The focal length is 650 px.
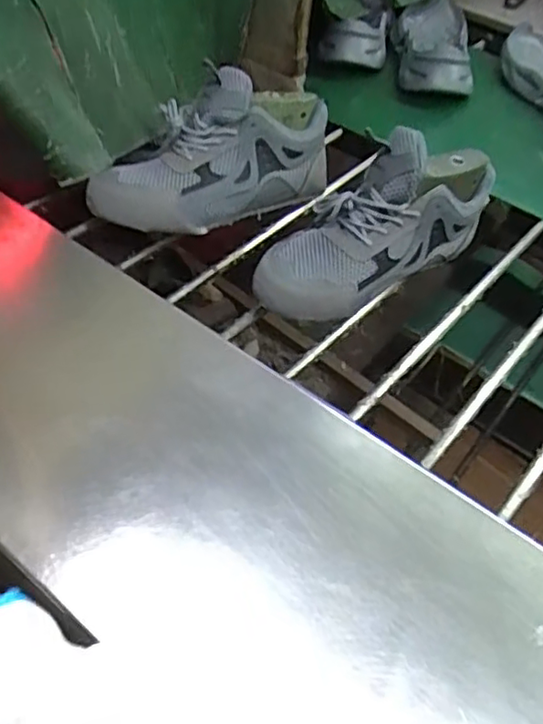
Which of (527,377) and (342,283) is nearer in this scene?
(342,283)

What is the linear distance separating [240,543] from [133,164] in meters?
0.426

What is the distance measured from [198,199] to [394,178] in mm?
197

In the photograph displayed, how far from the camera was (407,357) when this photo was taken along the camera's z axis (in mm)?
604

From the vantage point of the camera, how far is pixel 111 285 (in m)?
0.596

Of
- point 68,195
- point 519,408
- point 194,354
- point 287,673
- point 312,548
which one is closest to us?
point 287,673

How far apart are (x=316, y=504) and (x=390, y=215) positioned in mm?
284

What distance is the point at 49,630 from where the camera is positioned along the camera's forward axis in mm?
322

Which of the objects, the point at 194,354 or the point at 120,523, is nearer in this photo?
the point at 120,523

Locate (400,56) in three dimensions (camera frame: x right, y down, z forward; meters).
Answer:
(0.196, -0.467, 1.002)

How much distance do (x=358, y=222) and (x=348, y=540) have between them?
0.976 ft

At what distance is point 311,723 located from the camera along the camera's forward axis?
36.9 centimetres

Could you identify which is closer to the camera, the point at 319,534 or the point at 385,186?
the point at 319,534

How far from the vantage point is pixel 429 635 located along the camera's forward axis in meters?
0.404

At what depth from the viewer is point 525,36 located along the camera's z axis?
101.0cm

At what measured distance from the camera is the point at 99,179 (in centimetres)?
64.6

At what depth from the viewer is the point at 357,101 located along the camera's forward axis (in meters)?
0.983

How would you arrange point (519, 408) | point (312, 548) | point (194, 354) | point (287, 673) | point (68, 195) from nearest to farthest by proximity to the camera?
1. point (287, 673)
2. point (312, 548)
3. point (194, 354)
4. point (68, 195)
5. point (519, 408)

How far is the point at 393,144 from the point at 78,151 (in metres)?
0.299

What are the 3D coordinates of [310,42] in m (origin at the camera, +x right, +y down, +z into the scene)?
(0.054, -0.437, 0.897)

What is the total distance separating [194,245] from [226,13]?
307mm

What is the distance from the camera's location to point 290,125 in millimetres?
701

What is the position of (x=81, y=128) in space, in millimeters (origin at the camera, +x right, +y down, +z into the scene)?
(-184, -226, 628)
